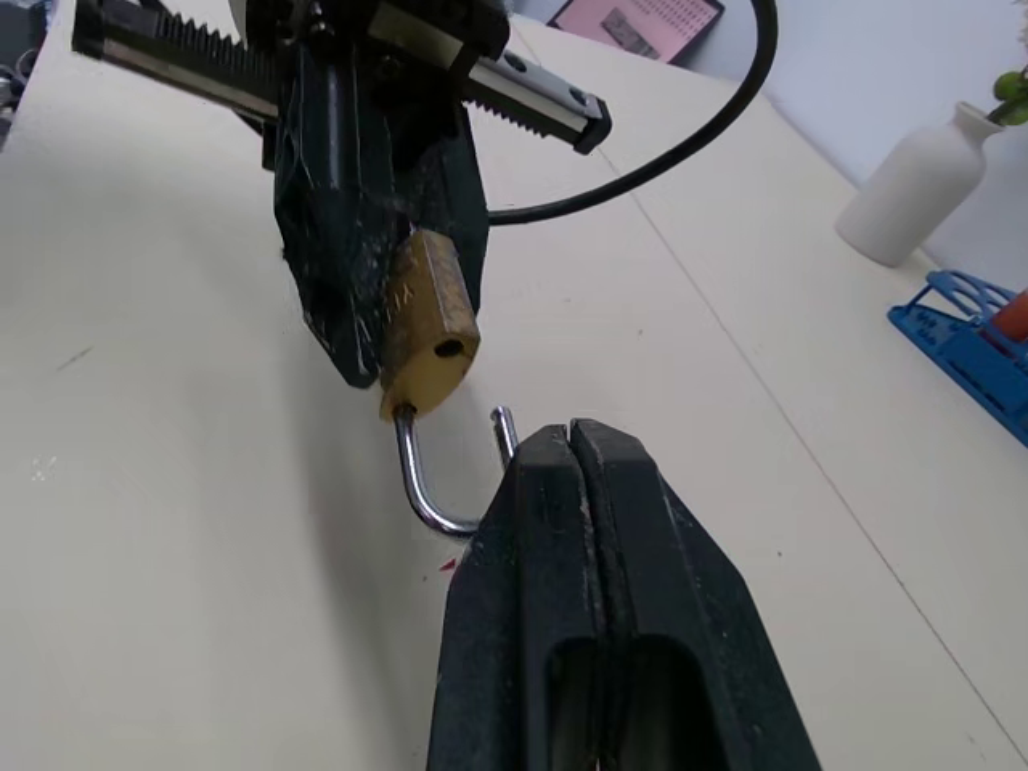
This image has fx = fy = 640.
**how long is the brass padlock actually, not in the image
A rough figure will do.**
3 cm

